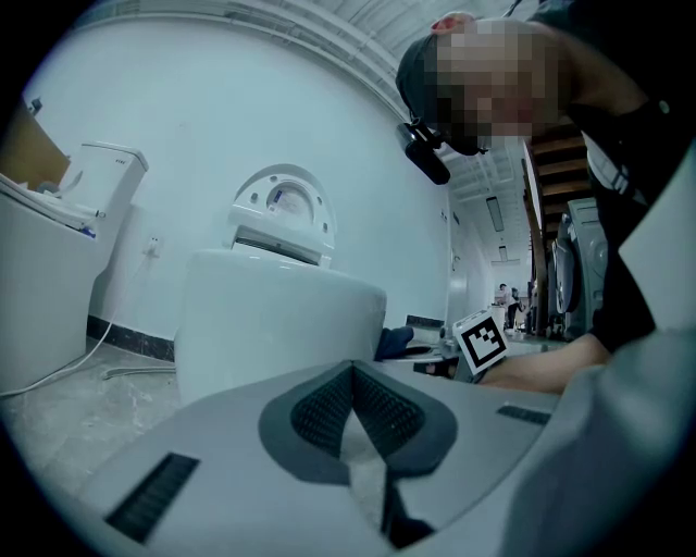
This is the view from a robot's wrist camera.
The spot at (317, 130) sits 84.9 centimetres from the camera.
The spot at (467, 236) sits 272.0 centimetres from the camera.
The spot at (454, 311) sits 206.8 centimetres from the camera.
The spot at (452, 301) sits 203.8 centimetres from the camera.
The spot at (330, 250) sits 63.7 centimetres from the camera.
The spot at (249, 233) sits 47.3 centimetres from the camera.
